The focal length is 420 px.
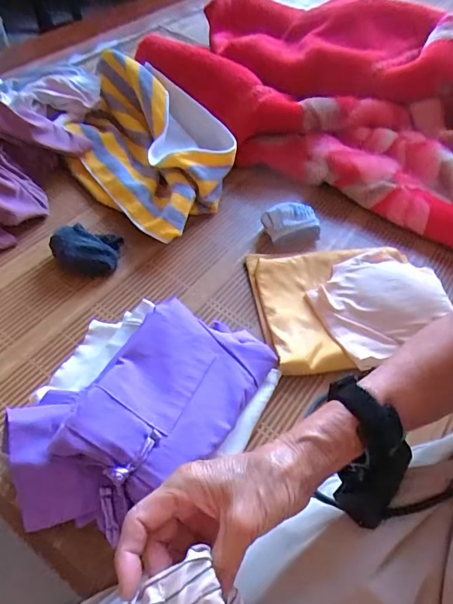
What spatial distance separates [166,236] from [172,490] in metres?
0.374

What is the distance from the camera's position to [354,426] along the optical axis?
28.9cm

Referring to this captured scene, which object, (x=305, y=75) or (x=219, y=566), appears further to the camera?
(x=305, y=75)

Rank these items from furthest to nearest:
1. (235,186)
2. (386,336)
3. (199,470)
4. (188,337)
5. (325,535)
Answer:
(235,186)
(386,336)
(188,337)
(325,535)
(199,470)

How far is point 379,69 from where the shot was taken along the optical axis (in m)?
0.704

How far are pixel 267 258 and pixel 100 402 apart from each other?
0.312m

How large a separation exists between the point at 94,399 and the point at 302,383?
24.2 cm

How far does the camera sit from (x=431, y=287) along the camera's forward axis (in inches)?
20.65

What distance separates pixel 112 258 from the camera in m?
0.558

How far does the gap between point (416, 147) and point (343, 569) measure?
632 mm

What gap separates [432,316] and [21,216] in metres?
0.565

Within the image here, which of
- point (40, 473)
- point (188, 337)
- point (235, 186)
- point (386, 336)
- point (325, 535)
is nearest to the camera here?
point (325, 535)

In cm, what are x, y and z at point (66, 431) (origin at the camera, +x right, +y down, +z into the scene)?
(-13.7, 11.1, 35.4)

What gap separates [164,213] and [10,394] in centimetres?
30.1

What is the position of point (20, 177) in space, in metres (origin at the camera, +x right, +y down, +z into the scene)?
(-0.300, -0.181, 0.605)

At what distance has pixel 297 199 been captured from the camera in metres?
0.712

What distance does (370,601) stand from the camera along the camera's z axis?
291mm

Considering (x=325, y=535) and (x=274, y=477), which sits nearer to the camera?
(x=274, y=477)

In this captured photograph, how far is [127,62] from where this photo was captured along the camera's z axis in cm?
71.7

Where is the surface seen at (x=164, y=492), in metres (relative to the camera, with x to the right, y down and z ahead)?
(-0.040, 0.122, 0.266)

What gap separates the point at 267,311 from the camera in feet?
1.761

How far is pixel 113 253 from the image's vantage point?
56.3 centimetres

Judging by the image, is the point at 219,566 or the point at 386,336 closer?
the point at 219,566
